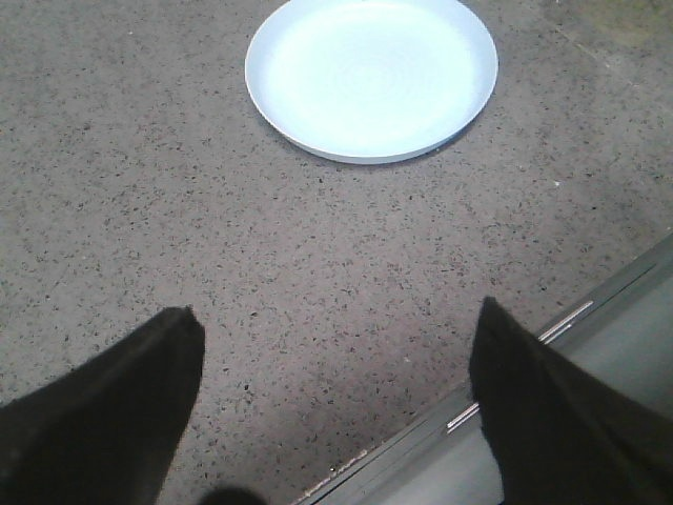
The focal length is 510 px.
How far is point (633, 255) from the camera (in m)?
0.313
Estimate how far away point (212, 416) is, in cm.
27.8
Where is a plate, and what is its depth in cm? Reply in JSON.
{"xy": [365, 81], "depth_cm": 39.1}
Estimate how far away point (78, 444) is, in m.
0.072
